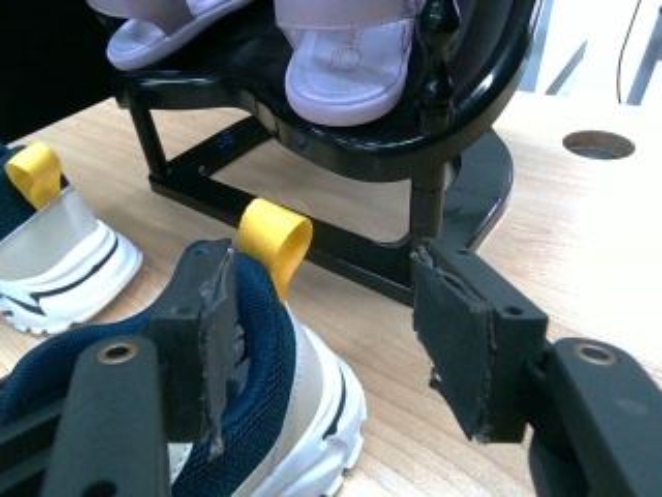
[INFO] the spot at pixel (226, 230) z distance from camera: 0.332 meters
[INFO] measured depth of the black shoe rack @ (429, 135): 0.200 meters
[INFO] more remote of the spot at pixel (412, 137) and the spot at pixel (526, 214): The spot at pixel (526, 214)
